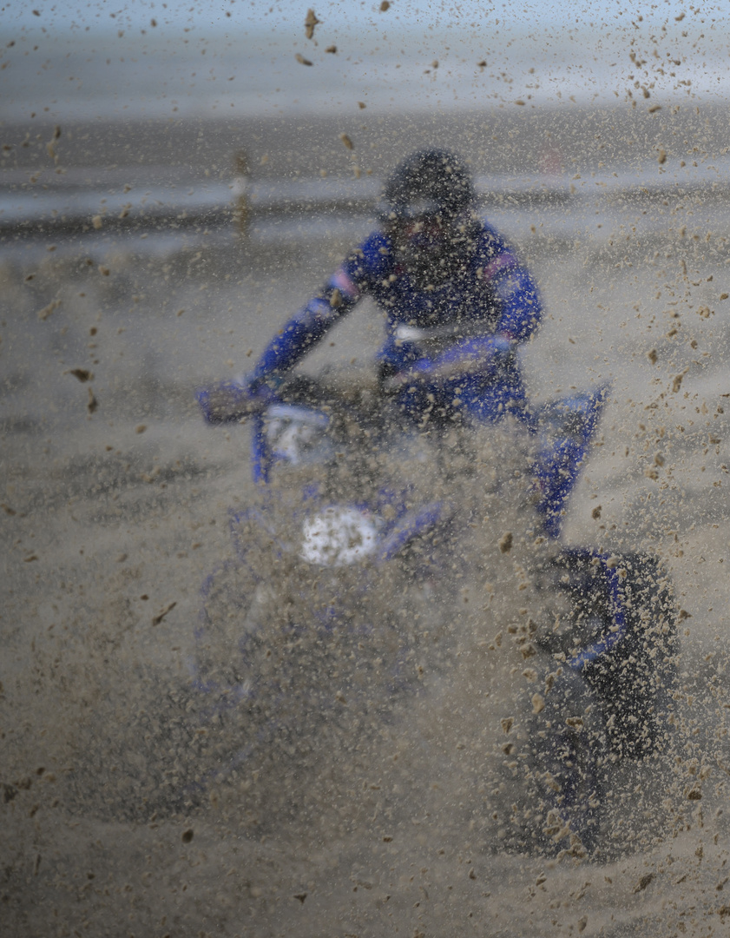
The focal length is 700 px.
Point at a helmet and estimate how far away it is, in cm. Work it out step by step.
Pixel: (430, 215)
Endpoints: (426, 150), (433, 286)
Apparent size = √((433 - 426)² + (286 - 150)²) = 136 px
Actual size ≈ 33.7 cm
Depth = focal length × actual size / apparent size = 700 × 33.7 / 136 = 173.5 cm
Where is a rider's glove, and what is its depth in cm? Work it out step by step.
Pixel: (236, 399)
Endpoints: (200, 408), (280, 382)
Apparent size = √((280 - 200)² + (408 - 382)²) = 84 px
Actual size ≈ 20.4 cm
Depth = focal length × actual size / apparent size = 700 × 20.4 / 84 = 170.0 cm
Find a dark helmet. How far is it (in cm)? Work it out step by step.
Pixel: (427, 188)
Endpoints: (379, 202), (470, 175)
Apparent size = √((470 - 379)² + (202 - 175)²) = 95 px
Actual size ≈ 23.4 cm
Depth = focal length × actual size / apparent size = 700 × 23.4 / 95 = 172.4 cm
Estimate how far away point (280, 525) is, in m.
1.688
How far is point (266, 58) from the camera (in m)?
1.715
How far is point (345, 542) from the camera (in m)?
1.695
